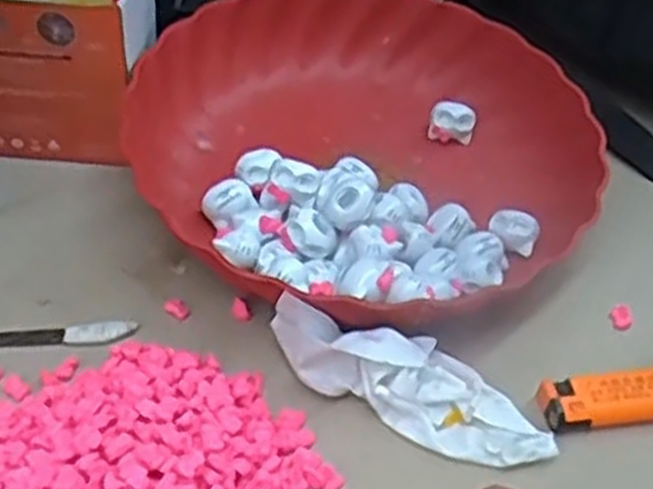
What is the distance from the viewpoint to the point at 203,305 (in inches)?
18.02

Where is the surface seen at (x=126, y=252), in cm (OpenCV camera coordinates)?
(-10.2, 0.4, 47.8)

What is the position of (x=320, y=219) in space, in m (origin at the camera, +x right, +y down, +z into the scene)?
(-0.003, -0.012, 0.448)

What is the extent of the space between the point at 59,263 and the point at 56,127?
8.5cm

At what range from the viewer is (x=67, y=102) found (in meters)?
0.499

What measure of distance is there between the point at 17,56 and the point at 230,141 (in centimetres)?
12.0

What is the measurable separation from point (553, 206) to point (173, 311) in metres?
0.205

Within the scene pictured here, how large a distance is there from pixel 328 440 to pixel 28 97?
248 millimetres

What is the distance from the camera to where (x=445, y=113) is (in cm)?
53.6

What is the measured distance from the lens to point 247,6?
1.789 feet

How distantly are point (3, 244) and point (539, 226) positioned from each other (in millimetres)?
276

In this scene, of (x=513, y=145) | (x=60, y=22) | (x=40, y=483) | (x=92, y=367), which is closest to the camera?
(x=40, y=483)

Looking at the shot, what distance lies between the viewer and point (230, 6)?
1.772 ft

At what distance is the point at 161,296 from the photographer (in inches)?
18.14

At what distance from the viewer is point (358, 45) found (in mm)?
574

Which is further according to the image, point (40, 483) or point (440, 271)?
point (440, 271)

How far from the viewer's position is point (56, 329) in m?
0.440

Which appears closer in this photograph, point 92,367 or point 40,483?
point 40,483

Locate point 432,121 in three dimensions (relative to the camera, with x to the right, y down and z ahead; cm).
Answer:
(6.2, -7.2, 54.2)

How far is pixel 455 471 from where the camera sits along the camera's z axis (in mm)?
390

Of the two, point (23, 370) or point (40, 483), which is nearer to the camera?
point (40, 483)

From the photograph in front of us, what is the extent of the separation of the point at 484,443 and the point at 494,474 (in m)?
0.013

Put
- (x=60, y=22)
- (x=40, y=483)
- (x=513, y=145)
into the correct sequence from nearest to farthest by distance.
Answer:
(x=40, y=483) < (x=60, y=22) < (x=513, y=145)
